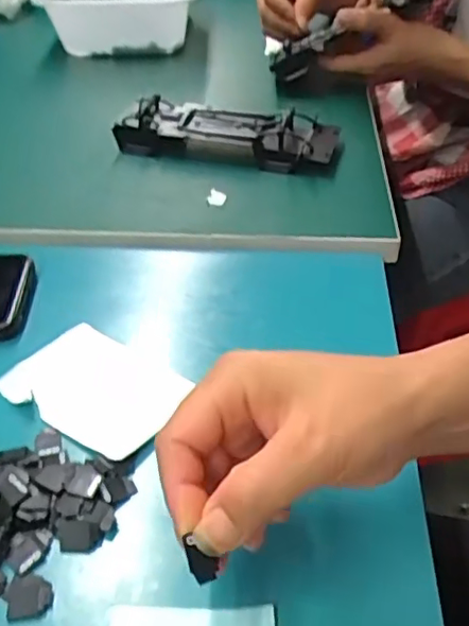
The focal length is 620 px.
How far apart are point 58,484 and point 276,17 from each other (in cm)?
56.2

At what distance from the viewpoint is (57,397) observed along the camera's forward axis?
1.174 ft

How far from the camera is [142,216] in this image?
0.497 meters

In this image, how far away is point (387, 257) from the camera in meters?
0.468

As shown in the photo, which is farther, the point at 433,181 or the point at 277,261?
the point at 433,181

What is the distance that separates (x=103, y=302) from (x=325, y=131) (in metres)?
0.270

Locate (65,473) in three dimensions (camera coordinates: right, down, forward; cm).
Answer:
(-8.5, 8.1, 31.1)

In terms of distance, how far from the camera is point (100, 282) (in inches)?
17.34

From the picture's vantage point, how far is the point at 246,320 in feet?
1.338

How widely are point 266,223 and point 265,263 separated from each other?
40mm

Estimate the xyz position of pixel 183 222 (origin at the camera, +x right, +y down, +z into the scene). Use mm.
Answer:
(-39, -68, 488)

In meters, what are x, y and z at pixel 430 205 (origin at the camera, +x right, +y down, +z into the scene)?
(0.248, -0.135, 0.795)

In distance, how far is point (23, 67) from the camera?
2.394 ft

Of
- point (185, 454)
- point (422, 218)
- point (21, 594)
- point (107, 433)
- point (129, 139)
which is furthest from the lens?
point (422, 218)

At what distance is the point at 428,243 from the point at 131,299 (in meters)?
0.471

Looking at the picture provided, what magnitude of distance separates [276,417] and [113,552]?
0.116m

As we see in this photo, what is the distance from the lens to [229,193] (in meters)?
0.516

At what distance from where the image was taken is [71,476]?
12.15 inches

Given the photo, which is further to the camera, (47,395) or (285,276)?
(285,276)

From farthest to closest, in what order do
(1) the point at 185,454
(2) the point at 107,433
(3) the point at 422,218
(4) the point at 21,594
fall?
(3) the point at 422,218, (2) the point at 107,433, (4) the point at 21,594, (1) the point at 185,454

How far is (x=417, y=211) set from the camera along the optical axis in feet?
2.606

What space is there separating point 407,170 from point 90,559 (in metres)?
0.672

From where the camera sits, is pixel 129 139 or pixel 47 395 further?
pixel 129 139
